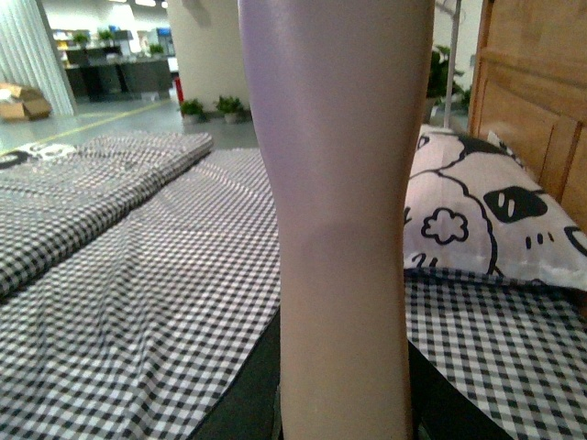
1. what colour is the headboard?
Orange-brown
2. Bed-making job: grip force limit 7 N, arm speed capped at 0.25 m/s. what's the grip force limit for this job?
7 N
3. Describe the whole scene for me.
A bed with a black and white checked sheet fills most of the view, with a cartoon-print pillow by a wooden headboard and a bunched-up checked cover on the left. A blurry, pale pinkish-tan upright shape blocks the middle of the frame. Behind the bed is a large indoor space with potted plants, a pillar and some cardboard boxes.
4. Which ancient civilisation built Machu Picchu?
Machu Picchu was built by the Inca in the 15th century.
5. I'd like the distance from the camera to point 265,218. (Unit: centimetres) A rough figure will do. Return JSON.
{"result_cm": 99}
6. Compute the norm of the vector from point 251,187 to point 265,217. (Unit: centimetres) A rough figure will do. Return JSON.
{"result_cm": 25}
7. Does point 33,168 or the point at 344,228 sit farther from the camera? Return JSON.
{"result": "point 33,168"}
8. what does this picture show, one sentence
It shows a bed with checked bedding and a cartoon pillow in a big open room, partly blocked by a blurry pale shape up close.
